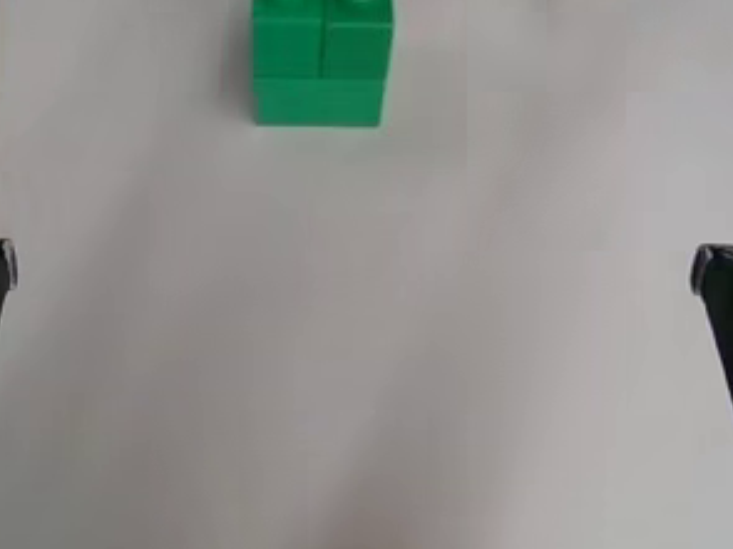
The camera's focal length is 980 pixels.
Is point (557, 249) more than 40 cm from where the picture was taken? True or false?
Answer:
false
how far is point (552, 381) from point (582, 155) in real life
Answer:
roughly 5.9 cm
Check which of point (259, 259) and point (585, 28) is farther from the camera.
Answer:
point (585, 28)
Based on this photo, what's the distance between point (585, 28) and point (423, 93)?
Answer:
roughly 4.8 cm
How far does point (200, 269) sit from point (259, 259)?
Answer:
roughly 1.3 cm
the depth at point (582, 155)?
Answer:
roughly 23.5 cm
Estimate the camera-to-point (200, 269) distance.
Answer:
roughly 21.5 cm
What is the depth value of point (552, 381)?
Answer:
roughly 20.7 cm
